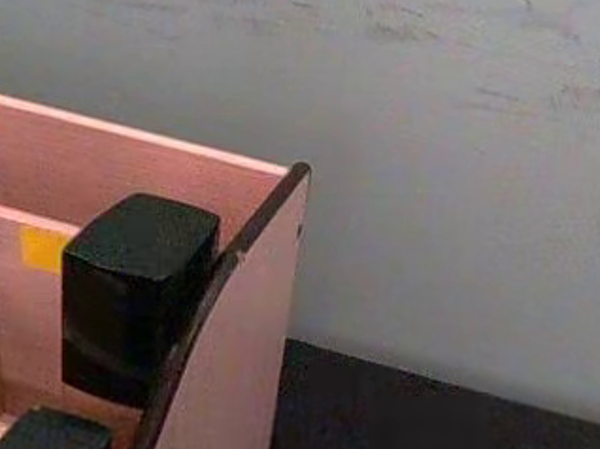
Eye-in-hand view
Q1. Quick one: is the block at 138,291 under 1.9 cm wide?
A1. no

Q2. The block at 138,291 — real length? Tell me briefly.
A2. It measures roughly 5.3 cm.

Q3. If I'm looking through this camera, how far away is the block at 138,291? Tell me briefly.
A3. Close to 17.0 cm.

